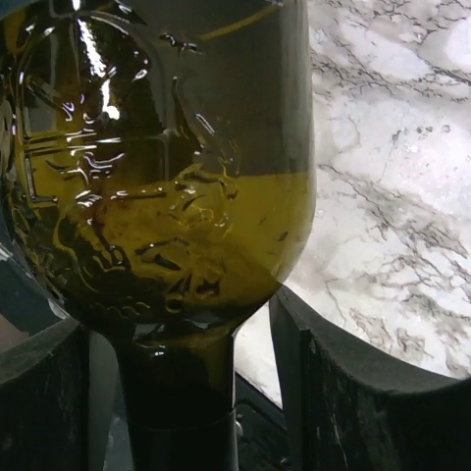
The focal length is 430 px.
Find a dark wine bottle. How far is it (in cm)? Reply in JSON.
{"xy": [150, 90], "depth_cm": 7.7}
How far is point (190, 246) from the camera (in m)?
0.085
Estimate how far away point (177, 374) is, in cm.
10.2
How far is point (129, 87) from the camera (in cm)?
7.7
